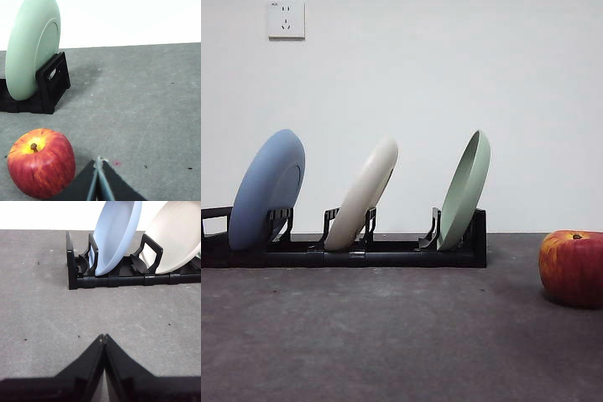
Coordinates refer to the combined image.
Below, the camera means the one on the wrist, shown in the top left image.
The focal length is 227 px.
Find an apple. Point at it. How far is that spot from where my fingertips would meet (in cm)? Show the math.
Where the fingertips would meet: pixel (100, 164), depth ≈ 13.4 cm
Apple: pixel (42, 162), depth ≈ 22.3 cm
Forward = object depth − fingertip depth = 22.3 − 13.4 = 8.9 cm
Right of the fingertips ≈ -5.7 cm
Down from the fingertips ≈ 1.6 cm
Distance = √(forward² + right² + down²) = √(8.9² + (-5.7)² + 1.6²) = 10.7 cm
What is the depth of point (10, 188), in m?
0.276
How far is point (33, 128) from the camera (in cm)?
37.9
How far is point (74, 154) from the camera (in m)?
0.318
